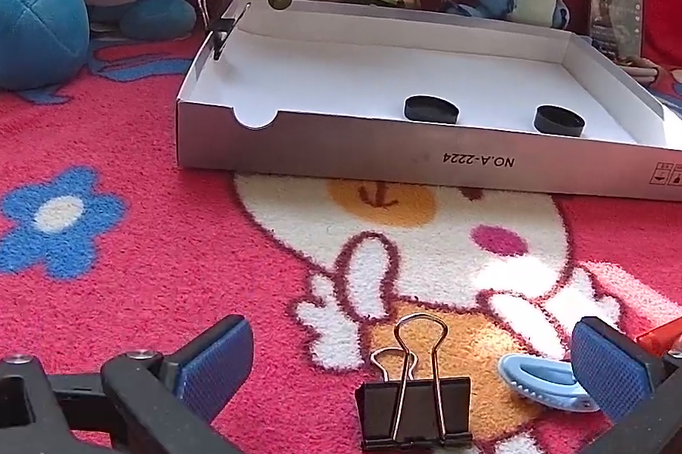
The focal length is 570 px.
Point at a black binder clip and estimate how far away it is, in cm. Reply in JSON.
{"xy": [412, 410], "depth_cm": 15.8}
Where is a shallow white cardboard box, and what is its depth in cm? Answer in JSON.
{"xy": [307, 85], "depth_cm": 37.0}
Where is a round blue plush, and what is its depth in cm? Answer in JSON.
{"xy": [33, 28], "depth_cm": 28.1}
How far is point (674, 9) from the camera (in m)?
0.614
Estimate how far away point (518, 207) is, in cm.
28.6
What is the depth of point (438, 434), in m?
0.157
